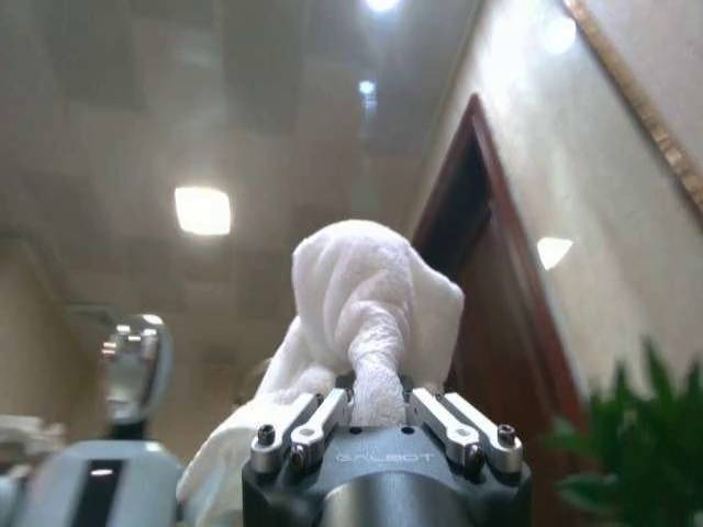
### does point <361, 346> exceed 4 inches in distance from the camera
Yes.

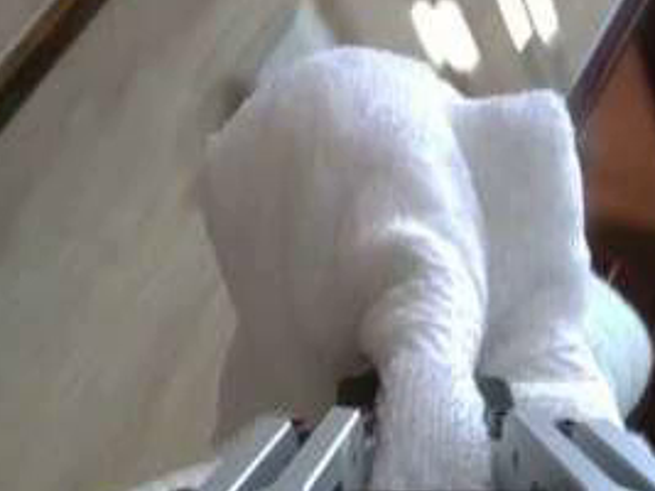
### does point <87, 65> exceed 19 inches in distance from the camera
Yes.

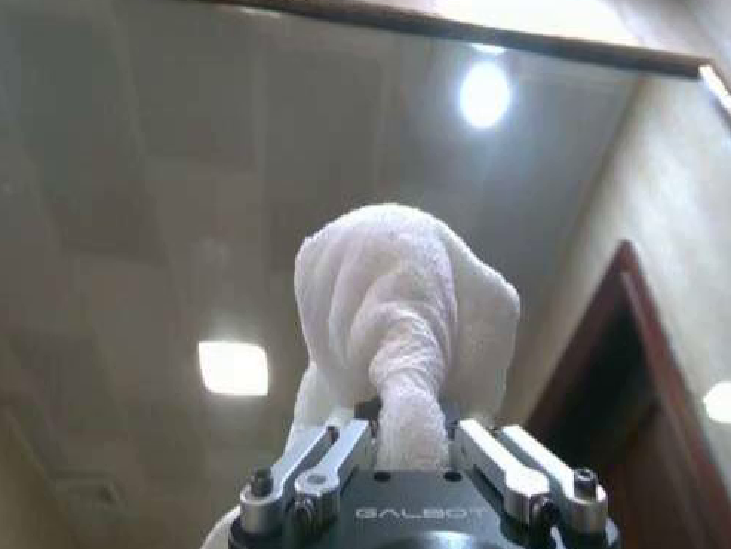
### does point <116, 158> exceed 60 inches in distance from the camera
No.

